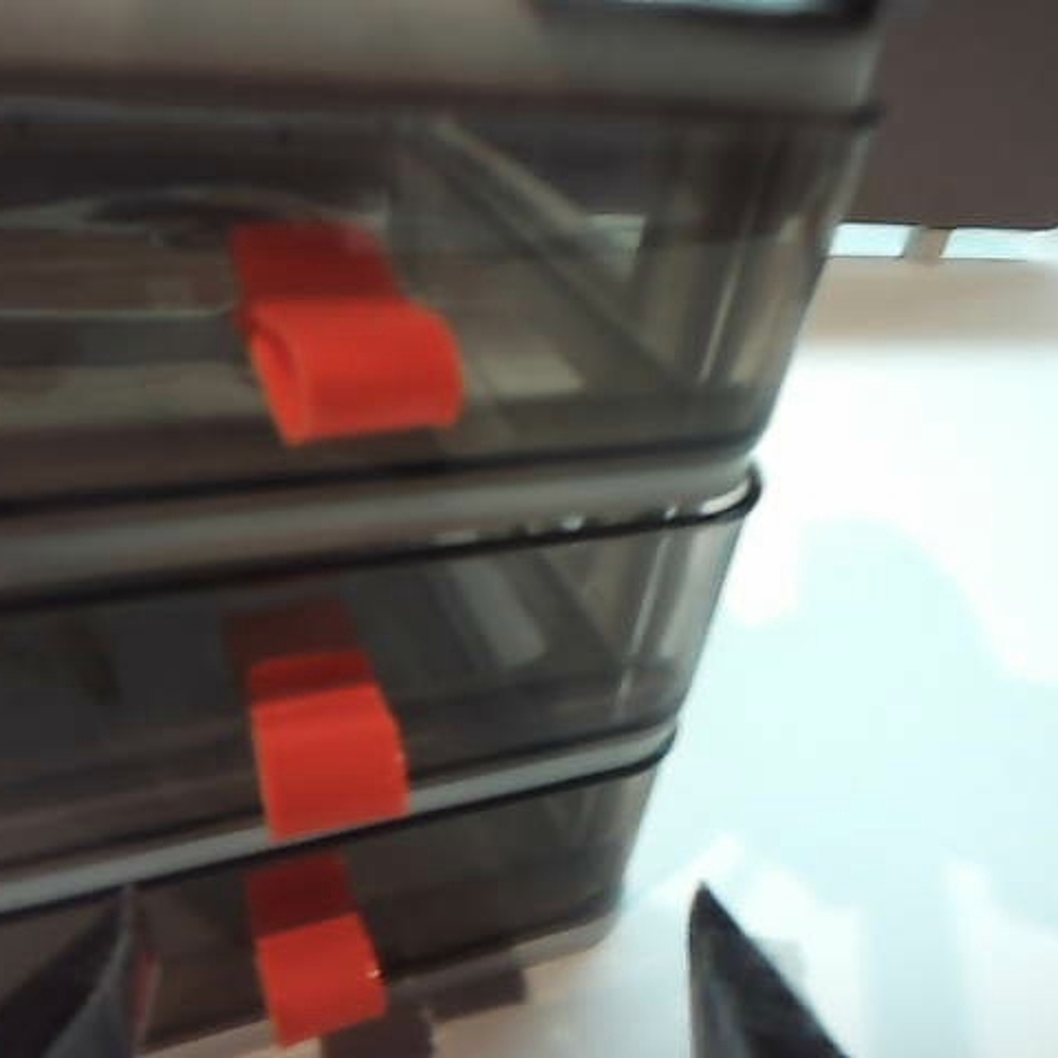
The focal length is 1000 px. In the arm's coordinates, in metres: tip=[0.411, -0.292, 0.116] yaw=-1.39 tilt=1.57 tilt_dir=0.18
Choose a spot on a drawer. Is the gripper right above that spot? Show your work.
Drawer: at (142, 948)
Spot straight below the gripper: below the picture
Gap right in the picture ≈ -0.026 m
Gap up in the picture ≈ -0.001 m
Picture right, in the arm's axes = (cos(yaw), sin(yaw)) = (cos(-1.39), sin(-1.39)) = (0.180, -0.984)
Picture up, in the arm's axes = (-sin(yaw), cos(yaw)) = (0.984, 0.180)
Move = gap right × picture right + gap up × picture up = -0.026 × (0.180, -0.984) + (-0.001) × (0.984, 0.180) = (-0.006, 0.025) m
Goal = tip + move = (0.411, -0.292) + (-0.006, 0.025) = (0.405, -0.267) m
Distance to move = √((-0.006)² + 0.025²) = 0.026 m
Lined up (within 0.02 m)? 0.026 ≥ 0.02, so no
